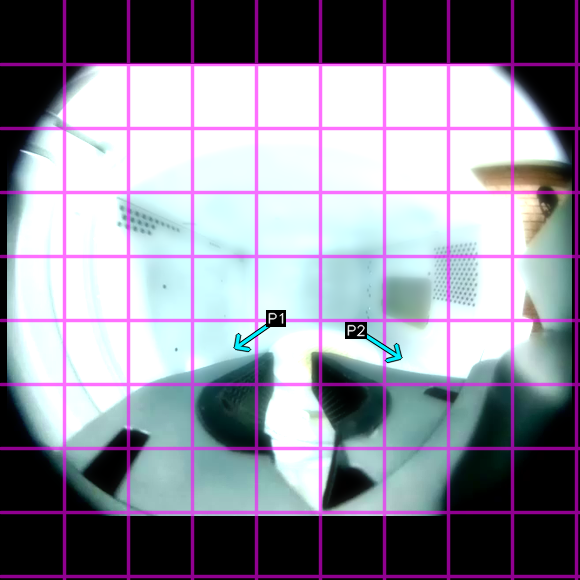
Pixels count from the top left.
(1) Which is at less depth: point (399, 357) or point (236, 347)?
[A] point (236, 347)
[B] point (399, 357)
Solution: B
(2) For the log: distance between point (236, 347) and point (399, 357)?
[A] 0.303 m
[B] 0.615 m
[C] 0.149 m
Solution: A
